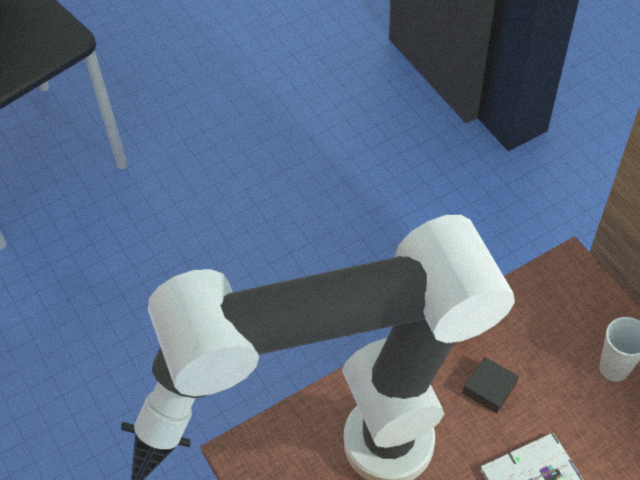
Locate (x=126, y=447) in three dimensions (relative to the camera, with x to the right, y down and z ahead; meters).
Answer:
(-0.434, 0.465, 2.327)

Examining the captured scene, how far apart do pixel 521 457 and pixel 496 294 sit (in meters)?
0.468

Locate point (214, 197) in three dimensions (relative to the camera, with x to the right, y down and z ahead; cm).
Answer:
(-27.6, -11.1, 271.3)

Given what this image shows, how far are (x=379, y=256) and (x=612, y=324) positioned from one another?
1.047 meters

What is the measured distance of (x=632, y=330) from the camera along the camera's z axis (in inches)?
63.67

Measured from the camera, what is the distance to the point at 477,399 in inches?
64.40

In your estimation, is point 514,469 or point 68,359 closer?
point 514,469

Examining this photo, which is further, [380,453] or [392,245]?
[392,245]

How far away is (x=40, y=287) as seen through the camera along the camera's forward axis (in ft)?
8.436

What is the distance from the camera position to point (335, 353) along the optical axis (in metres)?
2.447

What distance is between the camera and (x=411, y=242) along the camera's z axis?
1247 millimetres

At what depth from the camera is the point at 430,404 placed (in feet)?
4.595

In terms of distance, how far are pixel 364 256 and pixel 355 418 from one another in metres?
1.029

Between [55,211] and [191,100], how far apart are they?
19.67 inches

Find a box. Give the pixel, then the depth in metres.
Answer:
(490, 384), 1.630 metres

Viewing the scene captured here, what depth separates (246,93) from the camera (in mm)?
2914

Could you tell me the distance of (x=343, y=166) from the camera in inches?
108.64

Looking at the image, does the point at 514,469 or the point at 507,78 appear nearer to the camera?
the point at 514,469
